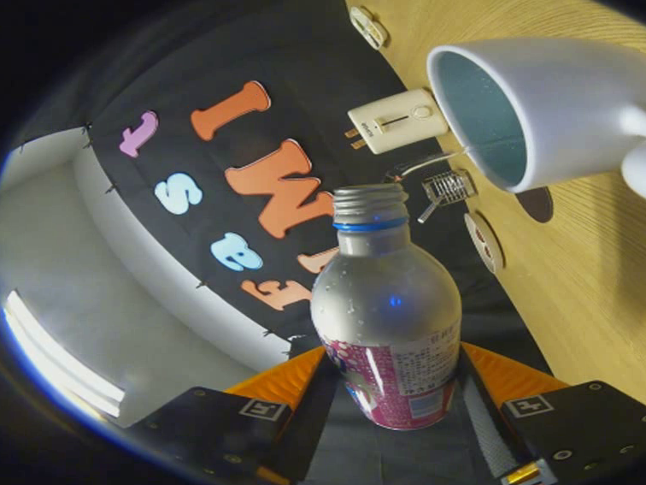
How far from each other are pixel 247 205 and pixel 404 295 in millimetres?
926

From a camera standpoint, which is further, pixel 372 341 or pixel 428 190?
pixel 428 190

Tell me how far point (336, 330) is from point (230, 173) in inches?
34.46

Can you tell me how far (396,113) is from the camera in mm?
409

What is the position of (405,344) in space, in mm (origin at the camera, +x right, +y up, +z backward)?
(28, -41, -90)

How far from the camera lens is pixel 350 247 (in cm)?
10.0

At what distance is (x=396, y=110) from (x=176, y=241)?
106.6 centimetres

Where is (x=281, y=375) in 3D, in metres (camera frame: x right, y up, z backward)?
(-0.021, -0.064, -0.107)

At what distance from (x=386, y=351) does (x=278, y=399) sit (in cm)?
4.6

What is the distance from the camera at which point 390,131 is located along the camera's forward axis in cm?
43.6

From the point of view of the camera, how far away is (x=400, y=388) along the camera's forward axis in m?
0.098

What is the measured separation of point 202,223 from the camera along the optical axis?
40.50 inches

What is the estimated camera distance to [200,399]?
77 mm

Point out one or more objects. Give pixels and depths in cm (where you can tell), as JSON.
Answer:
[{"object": "round flat coaster", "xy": [485, 242]}, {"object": "white switch box", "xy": [397, 121], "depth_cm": 41.8}, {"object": "wooden table", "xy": [620, 298]}, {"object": "white clip", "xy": [369, 26]}, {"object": "white cup", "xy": [560, 105]}, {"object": "clear bottle", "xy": [387, 306]}]

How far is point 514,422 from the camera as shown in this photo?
0.158 feet

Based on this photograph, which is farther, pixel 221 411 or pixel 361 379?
pixel 361 379

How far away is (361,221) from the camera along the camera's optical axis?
0.094 m

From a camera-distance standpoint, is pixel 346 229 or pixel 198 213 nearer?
pixel 346 229
